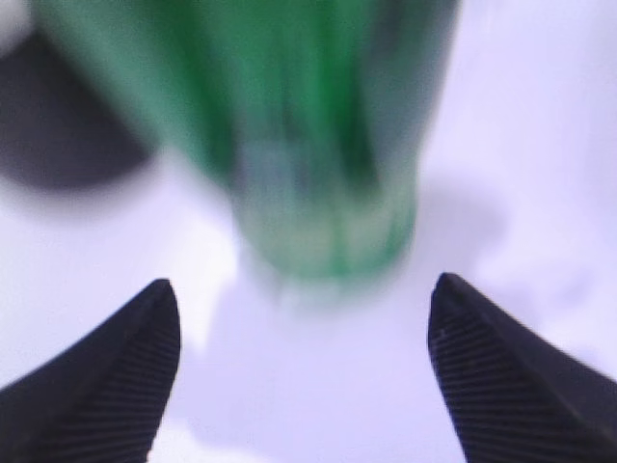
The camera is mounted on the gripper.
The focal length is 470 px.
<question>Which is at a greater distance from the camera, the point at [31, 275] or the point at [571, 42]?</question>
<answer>point at [571, 42]</answer>
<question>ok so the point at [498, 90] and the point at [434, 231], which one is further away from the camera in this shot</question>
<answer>point at [498, 90]</answer>
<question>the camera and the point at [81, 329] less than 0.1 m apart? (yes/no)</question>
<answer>No</answer>
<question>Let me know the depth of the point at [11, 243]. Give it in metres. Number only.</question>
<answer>0.198</answer>
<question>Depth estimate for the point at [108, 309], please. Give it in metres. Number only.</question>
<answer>0.178</answer>
